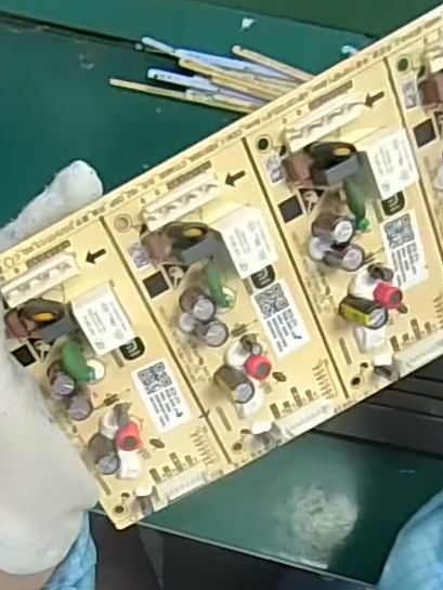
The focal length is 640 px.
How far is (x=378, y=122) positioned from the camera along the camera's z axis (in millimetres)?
247

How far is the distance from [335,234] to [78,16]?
0.297 meters

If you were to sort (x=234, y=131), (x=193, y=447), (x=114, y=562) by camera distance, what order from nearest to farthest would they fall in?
(x=234, y=131) → (x=193, y=447) → (x=114, y=562)

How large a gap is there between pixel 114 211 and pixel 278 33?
27.3cm

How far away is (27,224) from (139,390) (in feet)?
0.247

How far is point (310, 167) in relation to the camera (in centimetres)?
24.3

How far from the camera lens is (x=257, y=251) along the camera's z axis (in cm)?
22.8

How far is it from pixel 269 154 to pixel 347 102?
0.031 metres

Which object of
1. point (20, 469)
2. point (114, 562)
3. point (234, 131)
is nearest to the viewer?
point (20, 469)

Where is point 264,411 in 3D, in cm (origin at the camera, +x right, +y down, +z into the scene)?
(1.7, 4.9, 26.3)

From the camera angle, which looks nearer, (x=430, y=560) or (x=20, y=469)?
(x=20, y=469)

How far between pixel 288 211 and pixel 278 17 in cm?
26.0

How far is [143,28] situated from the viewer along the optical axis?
1.449 ft

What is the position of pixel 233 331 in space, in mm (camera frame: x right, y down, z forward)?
(3, 15, 249)

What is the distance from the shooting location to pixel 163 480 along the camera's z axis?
0.258 meters

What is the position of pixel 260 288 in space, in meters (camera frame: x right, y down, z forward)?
(0.013, -0.001, 0.249)

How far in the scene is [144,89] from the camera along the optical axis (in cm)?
42.7

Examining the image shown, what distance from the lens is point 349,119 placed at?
9.43 inches

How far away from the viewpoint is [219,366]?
0.251m

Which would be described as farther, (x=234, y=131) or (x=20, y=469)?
(x=234, y=131)

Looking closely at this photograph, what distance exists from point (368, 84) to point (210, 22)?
0.779ft

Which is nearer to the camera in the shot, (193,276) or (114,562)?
(193,276)

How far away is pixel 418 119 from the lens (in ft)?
0.829
